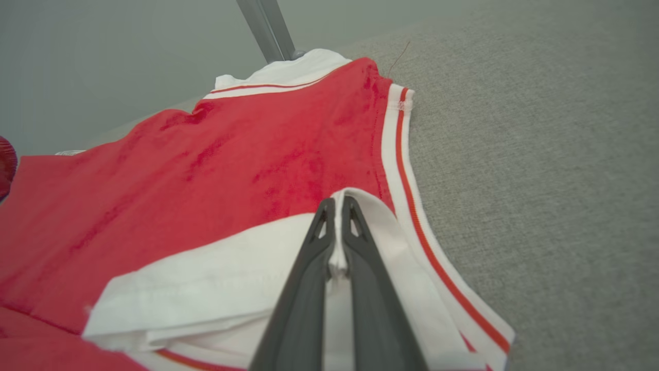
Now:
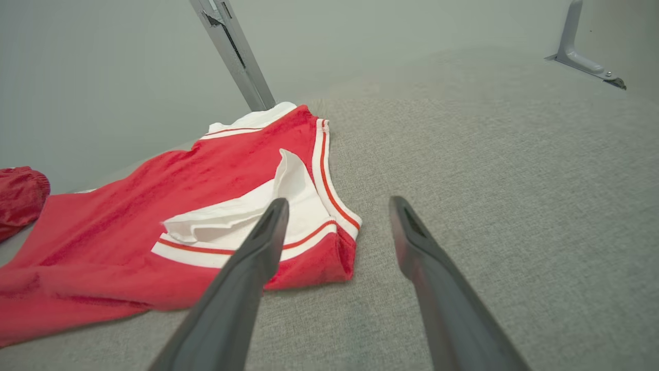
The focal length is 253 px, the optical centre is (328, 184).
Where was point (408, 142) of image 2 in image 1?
[551, 150]
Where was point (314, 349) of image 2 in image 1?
out of view
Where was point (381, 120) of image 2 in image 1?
[488, 97]
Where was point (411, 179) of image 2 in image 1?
[575, 236]
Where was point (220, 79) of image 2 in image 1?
[225, 12]
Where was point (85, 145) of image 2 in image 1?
[69, 93]
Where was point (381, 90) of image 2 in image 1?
[473, 42]
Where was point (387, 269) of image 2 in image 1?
out of view
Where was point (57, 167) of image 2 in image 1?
[43, 118]
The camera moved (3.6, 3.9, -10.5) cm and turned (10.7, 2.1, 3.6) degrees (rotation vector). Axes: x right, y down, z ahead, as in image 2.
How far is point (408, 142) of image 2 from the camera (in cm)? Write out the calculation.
Match in image 1: (551, 150)
Lens distortion: too large to triangulate
Estimated depth ≈ 24.2 cm
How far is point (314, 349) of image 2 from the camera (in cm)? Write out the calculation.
Match in image 1: out of view, so can't triangulate
Estimated depth ≈ 14.5 cm
